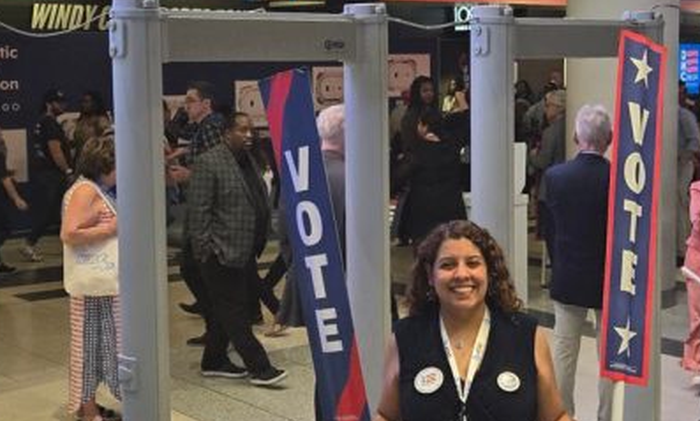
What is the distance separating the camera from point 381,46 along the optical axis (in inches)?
162

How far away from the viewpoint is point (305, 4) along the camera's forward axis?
1500 centimetres

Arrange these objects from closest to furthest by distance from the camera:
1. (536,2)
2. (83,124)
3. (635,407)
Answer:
1. (635,407)
2. (83,124)
3. (536,2)

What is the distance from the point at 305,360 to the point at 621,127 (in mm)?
3711

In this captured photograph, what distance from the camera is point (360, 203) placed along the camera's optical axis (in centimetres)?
425

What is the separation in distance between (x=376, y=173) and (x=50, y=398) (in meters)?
3.26

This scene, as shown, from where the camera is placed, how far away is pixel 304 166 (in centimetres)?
369

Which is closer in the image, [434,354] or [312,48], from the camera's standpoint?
[434,354]

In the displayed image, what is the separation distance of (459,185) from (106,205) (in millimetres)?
2306

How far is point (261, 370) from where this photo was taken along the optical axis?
7.01 meters

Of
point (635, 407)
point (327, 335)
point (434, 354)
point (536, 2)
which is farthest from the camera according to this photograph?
point (536, 2)

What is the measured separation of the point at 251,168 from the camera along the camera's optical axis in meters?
7.05

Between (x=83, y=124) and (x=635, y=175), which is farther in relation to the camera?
(x=83, y=124)

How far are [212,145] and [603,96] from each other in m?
3.28

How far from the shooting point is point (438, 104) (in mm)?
14243

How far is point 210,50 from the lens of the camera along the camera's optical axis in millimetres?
3687

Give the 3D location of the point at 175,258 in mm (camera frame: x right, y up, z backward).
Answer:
(-1645, -447, -11746)

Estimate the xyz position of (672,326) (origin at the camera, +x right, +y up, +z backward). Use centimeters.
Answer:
(221, -80, -845)

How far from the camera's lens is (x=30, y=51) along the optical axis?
13.0m

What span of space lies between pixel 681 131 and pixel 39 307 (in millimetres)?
5238

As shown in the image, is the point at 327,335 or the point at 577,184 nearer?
the point at 327,335

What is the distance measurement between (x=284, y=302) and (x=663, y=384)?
7.14 ft

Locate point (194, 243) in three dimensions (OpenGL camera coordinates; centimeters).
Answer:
(-85, -18, -679)
